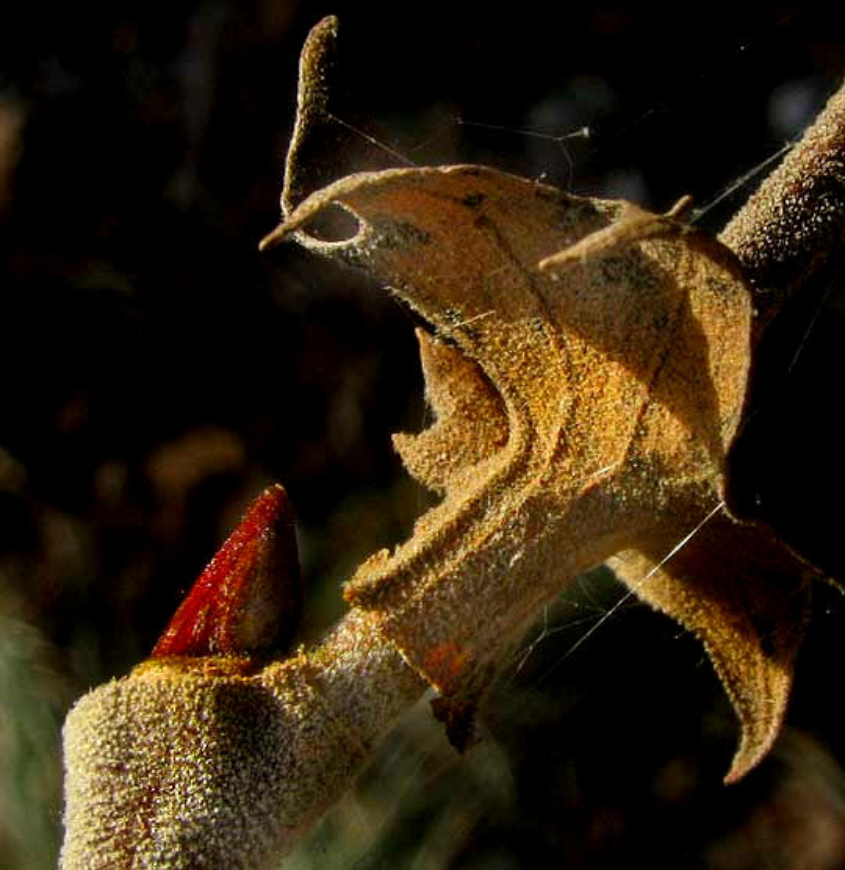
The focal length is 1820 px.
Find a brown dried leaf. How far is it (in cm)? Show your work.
Pixel: (567, 410)
Edge pixels: (473, 166), (736, 772)
Span in pixels = sqrt((736 - 473)**2 + (772 - 166)**2) = 661 px
Physical span ~ 2.0 cm
Distance from the camera = focal length * physical span / span in pixels = 1820 * 2.0 / 661 = 5.5 cm
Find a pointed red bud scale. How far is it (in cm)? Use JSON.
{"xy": [243, 590], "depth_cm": 5.5}
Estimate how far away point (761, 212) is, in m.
0.055
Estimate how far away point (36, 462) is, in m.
0.072
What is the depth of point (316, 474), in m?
0.073
